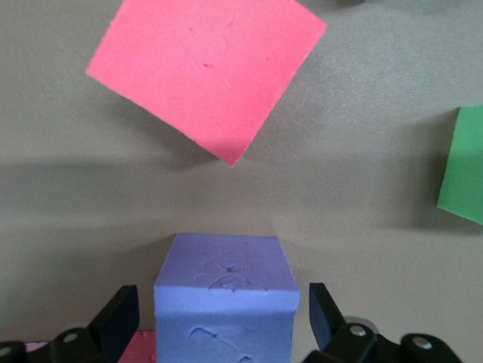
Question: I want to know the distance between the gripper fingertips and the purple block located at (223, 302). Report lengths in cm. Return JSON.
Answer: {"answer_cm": 4.8}

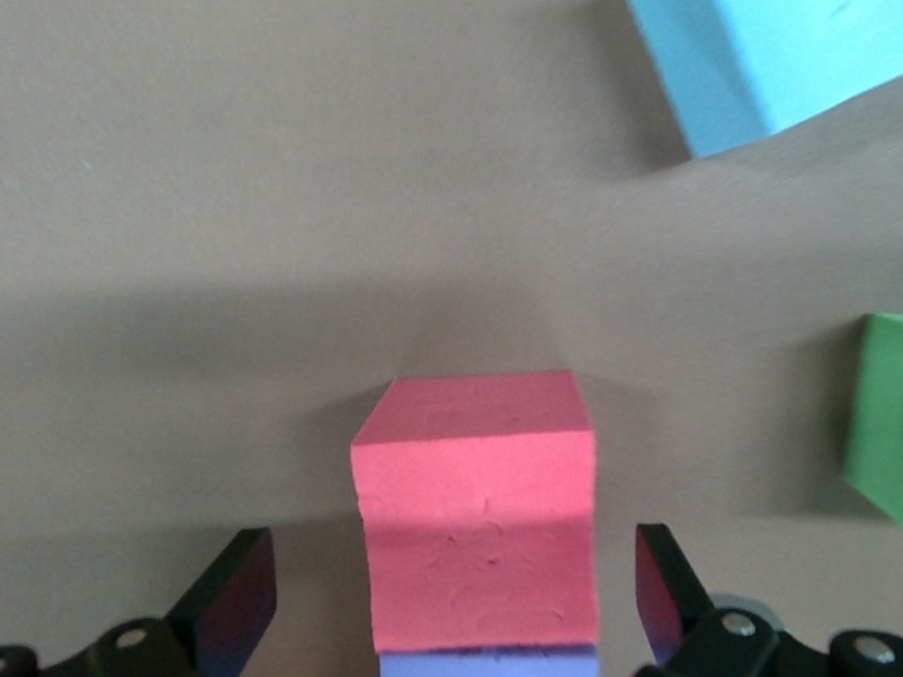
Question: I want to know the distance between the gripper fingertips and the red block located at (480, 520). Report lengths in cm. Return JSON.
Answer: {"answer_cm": 1.6}

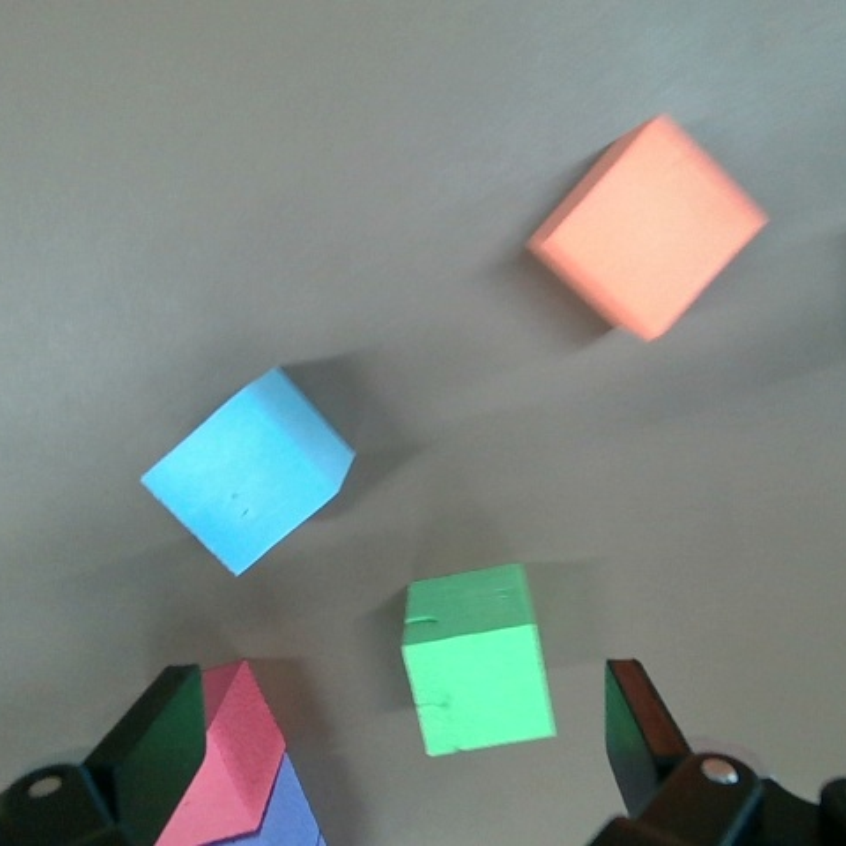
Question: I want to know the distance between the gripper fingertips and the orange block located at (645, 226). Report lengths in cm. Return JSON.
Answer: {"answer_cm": 18.9}

